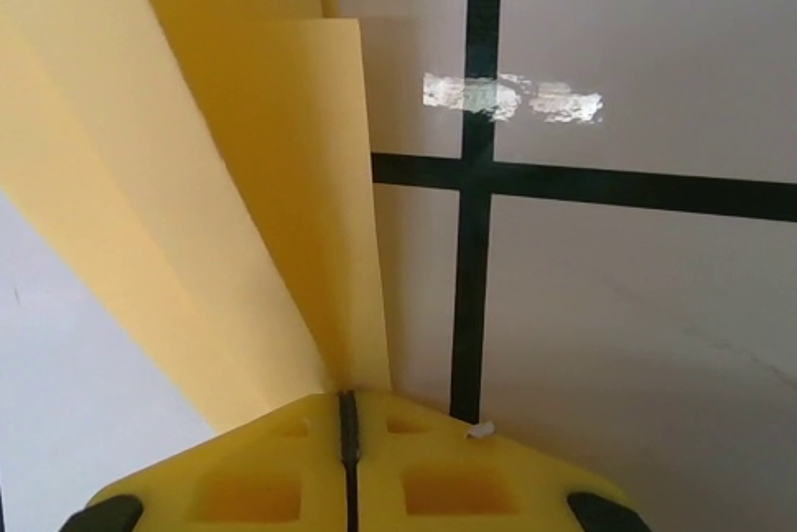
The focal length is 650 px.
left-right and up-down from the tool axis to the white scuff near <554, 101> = Right: 22 mm; up: 48 mm.
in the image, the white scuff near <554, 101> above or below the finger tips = Above.
